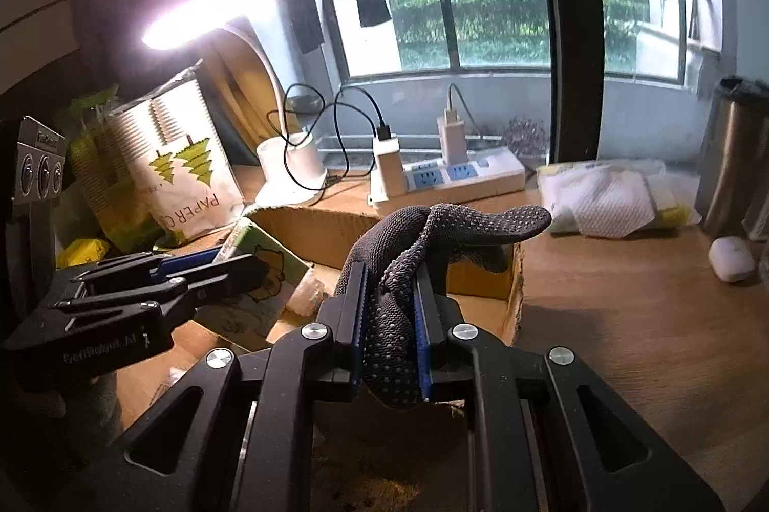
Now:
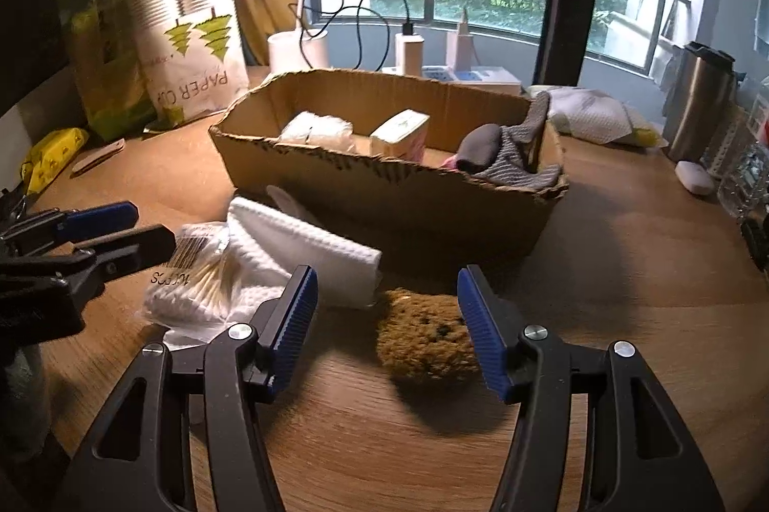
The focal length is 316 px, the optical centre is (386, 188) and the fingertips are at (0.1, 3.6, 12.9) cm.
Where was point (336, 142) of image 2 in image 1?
[297, 295]
